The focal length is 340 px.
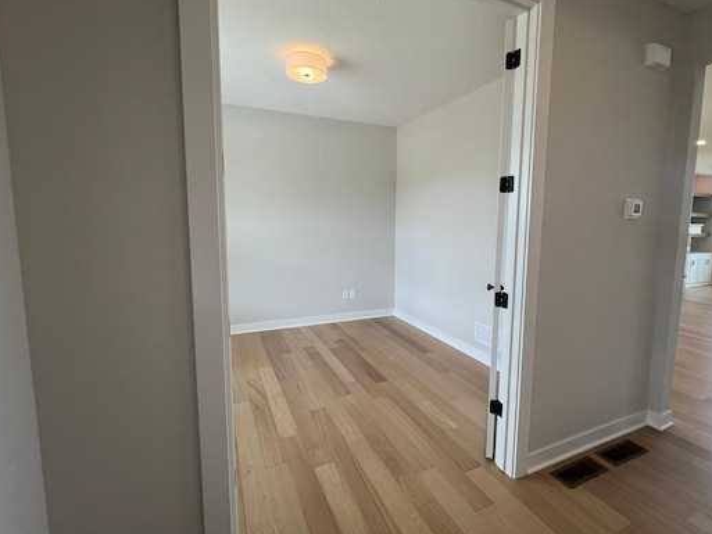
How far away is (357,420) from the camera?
2323 mm

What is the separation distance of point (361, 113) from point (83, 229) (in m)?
3.46

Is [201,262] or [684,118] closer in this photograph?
[201,262]

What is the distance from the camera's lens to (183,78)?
104 cm

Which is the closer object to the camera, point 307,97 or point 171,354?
point 171,354

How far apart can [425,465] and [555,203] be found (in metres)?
1.56

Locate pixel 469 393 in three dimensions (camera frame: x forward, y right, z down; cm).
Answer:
(264, 91, 98)

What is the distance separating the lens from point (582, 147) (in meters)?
1.65

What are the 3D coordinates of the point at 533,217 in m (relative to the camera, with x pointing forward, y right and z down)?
(1.58, 0.86, -0.24)

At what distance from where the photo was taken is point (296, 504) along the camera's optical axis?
5.56 ft

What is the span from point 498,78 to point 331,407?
9.64 ft

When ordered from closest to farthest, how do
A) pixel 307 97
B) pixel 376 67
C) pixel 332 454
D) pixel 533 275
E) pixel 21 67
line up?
pixel 21 67
pixel 533 275
pixel 332 454
pixel 376 67
pixel 307 97

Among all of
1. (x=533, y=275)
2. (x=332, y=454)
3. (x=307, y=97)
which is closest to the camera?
(x=533, y=275)

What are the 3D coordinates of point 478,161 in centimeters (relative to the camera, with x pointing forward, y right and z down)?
(310, 116, -99)

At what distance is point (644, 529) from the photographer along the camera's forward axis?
1.42m

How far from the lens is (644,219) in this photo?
1.90 m

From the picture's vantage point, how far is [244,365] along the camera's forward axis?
327 cm

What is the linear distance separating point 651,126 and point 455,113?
1.85 metres

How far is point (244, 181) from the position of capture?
4.00m

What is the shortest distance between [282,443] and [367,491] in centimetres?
65

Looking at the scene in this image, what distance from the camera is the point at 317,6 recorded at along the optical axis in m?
1.93

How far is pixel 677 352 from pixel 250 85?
5.00m
